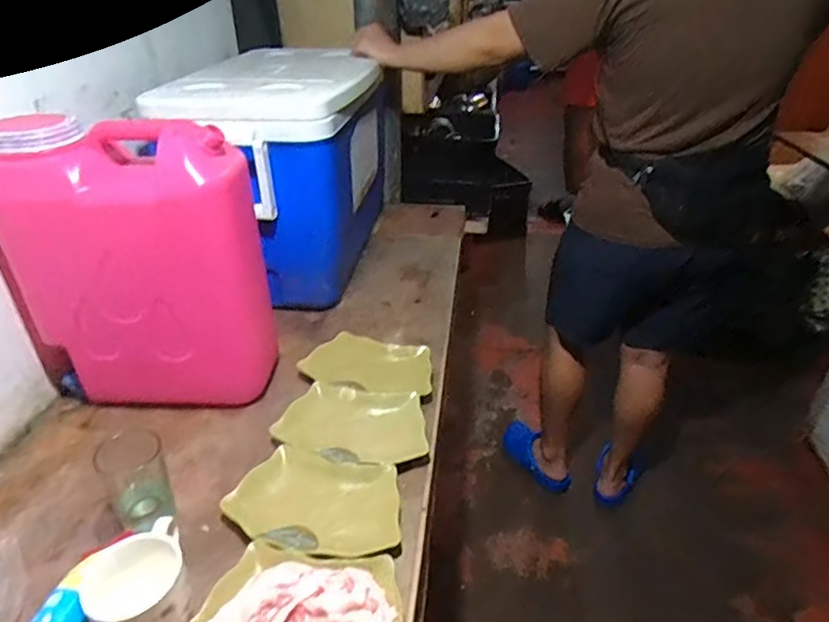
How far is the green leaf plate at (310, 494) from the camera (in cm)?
73.7
